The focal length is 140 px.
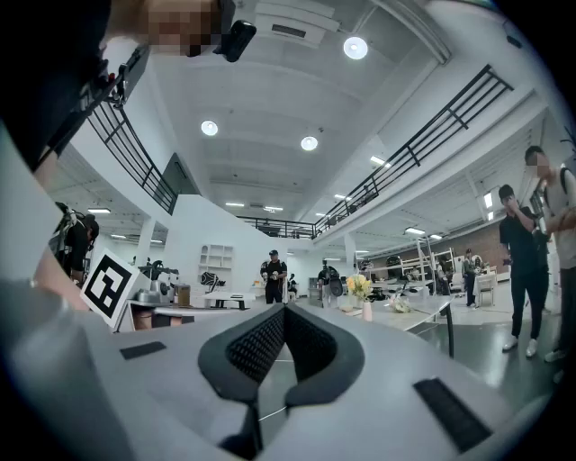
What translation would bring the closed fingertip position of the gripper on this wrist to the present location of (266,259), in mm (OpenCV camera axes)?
(-582, 678, 3562)

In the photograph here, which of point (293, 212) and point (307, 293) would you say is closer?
point (307, 293)

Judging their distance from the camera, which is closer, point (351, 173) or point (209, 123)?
point (209, 123)

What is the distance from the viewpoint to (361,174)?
486.2 centimetres

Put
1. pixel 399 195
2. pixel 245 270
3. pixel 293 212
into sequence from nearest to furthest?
pixel 399 195 < pixel 245 270 < pixel 293 212

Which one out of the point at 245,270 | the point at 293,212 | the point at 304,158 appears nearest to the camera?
the point at 245,270

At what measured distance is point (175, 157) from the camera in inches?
145.90

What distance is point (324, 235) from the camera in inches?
187.95

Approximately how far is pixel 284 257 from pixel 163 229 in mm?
3637

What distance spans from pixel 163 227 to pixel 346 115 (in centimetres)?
622.1

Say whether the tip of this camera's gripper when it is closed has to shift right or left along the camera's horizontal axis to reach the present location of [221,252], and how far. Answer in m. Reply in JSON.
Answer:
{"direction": "left", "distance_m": 1.696}

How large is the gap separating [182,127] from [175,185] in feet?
8.084

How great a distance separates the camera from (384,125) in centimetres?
260.2

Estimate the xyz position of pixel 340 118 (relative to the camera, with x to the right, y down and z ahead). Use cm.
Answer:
(159.9, -351.3, 330.9)

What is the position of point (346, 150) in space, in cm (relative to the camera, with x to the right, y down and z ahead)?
(185.8, -265.4, 382.7)

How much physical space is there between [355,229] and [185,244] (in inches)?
177.43

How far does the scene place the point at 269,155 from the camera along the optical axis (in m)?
4.621

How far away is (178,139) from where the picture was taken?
9.198 ft

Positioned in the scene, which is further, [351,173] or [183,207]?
[351,173]

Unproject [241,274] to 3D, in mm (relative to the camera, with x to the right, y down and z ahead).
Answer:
(-1188, 1046, 3298)

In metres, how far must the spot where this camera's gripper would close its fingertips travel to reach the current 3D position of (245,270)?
3.555

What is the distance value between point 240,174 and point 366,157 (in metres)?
4.966

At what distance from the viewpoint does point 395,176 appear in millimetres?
2458

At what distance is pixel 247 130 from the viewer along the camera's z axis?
3.685m

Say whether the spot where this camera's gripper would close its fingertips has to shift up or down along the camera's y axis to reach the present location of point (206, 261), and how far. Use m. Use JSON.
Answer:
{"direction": "down", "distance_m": 0.658}

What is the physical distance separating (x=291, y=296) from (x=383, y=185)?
4648mm

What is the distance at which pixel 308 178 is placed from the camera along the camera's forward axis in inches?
225.09
